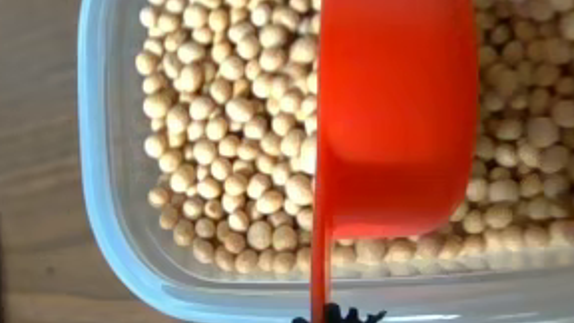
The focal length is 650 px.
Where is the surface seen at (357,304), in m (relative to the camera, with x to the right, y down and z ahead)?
(0.016, 0.031, 0.142)

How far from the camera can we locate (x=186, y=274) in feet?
0.552

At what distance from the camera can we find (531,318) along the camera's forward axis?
0.123 metres

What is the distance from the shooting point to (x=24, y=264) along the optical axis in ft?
0.965

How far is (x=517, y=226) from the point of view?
0.487ft

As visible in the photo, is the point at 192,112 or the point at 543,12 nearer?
the point at 543,12

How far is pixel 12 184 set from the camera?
0.990ft

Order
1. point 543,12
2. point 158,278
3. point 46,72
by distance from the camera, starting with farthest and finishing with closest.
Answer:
point 46,72
point 158,278
point 543,12

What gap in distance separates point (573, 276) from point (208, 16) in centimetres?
11.6

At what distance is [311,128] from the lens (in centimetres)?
16.9

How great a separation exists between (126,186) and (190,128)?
0.023 meters

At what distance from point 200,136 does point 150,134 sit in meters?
0.015

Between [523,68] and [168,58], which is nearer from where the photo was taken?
[523,68]

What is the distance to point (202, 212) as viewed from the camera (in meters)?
0.178

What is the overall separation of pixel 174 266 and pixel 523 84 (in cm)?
9.8

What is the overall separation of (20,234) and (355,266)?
0.633 feet

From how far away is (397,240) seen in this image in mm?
161

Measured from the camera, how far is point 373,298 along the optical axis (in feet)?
0.462

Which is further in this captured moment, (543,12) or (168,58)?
(168,58)

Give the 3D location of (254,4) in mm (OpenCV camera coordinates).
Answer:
(-9, -43, 178)

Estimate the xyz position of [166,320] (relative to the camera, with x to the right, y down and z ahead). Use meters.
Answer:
(-0.046, 0.061, 0.253)

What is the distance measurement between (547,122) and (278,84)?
6.9 centimetres

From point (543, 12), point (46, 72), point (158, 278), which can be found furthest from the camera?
point (46, 72)
